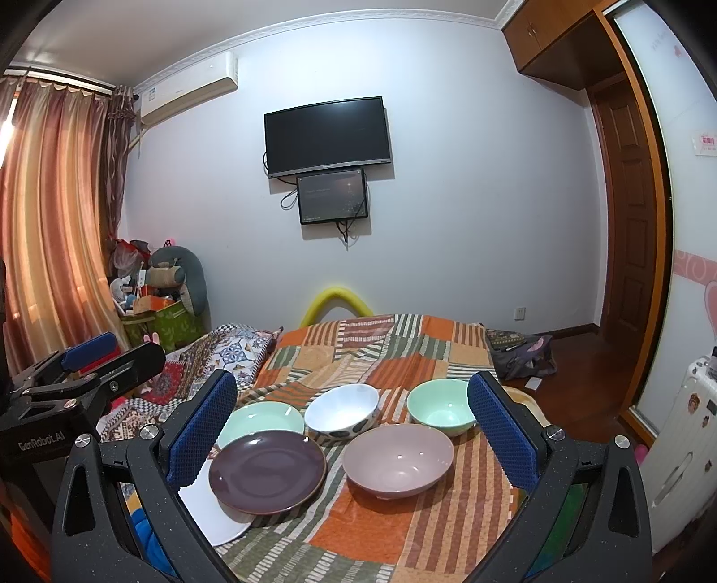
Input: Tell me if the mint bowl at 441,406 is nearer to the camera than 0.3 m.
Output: no
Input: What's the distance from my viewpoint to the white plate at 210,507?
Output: 0.30 m
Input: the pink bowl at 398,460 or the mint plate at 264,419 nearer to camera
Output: the pink bowl
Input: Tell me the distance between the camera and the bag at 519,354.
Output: 1.35 m
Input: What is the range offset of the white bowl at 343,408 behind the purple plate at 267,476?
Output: 0.16 m
